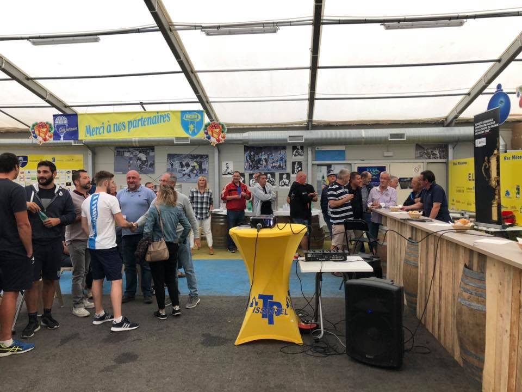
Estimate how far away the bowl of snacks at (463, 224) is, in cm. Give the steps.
Edges: (453, 224), (473, 224)
True size ≈ 16.7 cm
Size in the image = 473 − 453 = 20 px
Focal length ≈ 370 px
Depth = focal length × true size ÷ size in the image = 370 × 16.7 ÷ 20 = 308.9 cm
